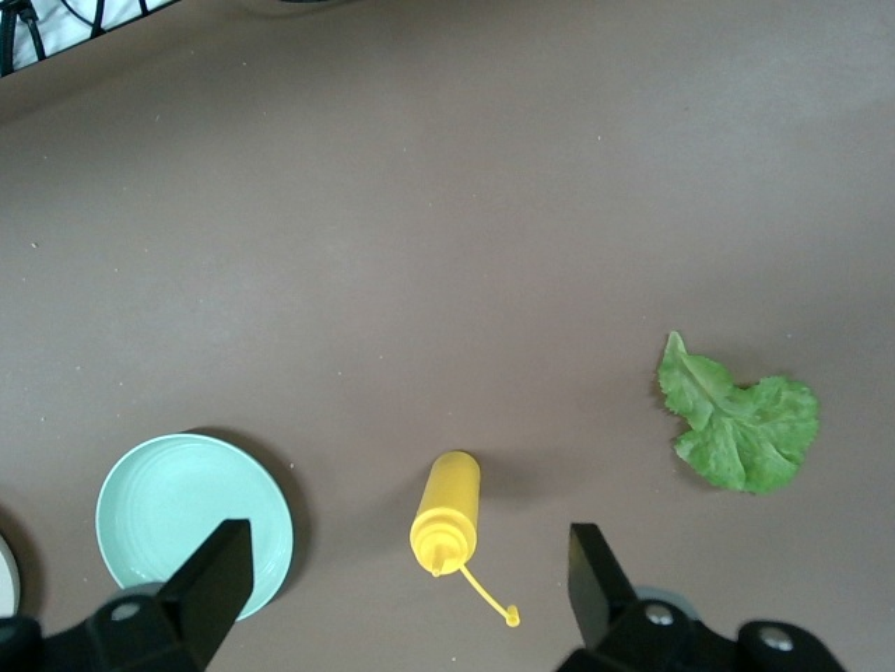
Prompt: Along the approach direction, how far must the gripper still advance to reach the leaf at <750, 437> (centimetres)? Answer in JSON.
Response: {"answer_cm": 31.2}

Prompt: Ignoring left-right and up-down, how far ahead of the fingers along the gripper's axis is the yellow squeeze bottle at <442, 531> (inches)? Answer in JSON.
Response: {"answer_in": 7.8}

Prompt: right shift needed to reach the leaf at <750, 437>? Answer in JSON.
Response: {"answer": true}

